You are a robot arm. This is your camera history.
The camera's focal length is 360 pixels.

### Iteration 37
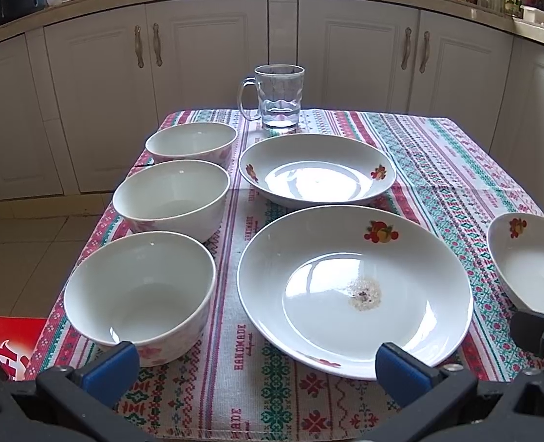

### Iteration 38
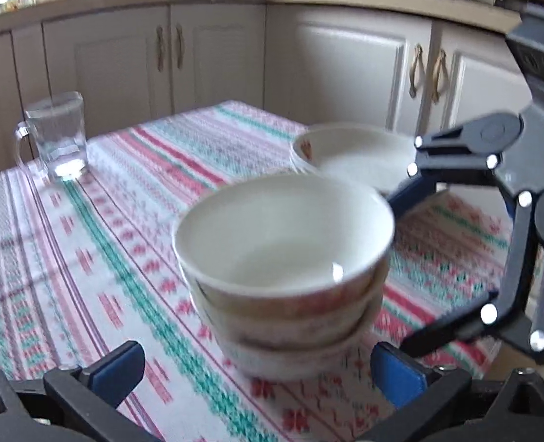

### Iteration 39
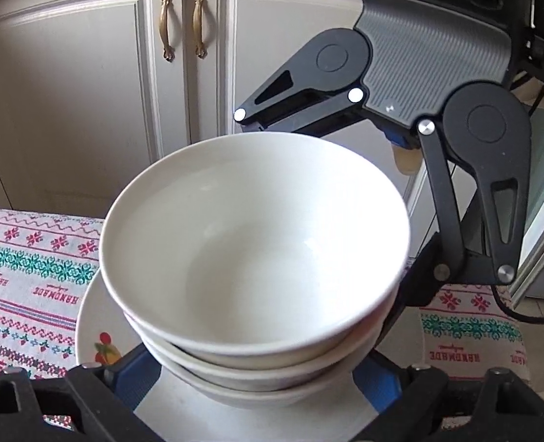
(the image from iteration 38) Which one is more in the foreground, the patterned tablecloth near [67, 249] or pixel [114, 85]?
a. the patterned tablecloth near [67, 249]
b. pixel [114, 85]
a. the patterned tablecloth near [67, 249]
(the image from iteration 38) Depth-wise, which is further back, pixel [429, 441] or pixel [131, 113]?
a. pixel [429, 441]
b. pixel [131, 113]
b. pixel [131, 113]
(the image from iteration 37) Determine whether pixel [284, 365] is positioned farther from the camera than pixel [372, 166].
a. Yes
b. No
b. No
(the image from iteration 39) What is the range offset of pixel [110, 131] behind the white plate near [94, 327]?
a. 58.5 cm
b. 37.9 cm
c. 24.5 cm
a. 58.5 cm
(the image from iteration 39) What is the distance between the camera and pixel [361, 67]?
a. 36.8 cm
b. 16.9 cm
b. 16.9 cm
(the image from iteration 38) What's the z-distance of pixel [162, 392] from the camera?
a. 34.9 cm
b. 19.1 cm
b. 19.1 cm
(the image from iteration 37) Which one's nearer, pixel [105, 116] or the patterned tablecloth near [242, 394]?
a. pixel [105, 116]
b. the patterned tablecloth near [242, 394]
b. the patterned tablecloth near [242, 394]
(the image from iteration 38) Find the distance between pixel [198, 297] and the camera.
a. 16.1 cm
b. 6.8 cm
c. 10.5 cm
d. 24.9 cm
a. 16.1 cm
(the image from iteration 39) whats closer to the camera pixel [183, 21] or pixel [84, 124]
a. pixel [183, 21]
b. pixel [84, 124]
a. pixel [183, 21]
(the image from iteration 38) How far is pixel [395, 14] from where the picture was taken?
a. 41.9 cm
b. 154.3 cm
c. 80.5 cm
c. 80.5 cm
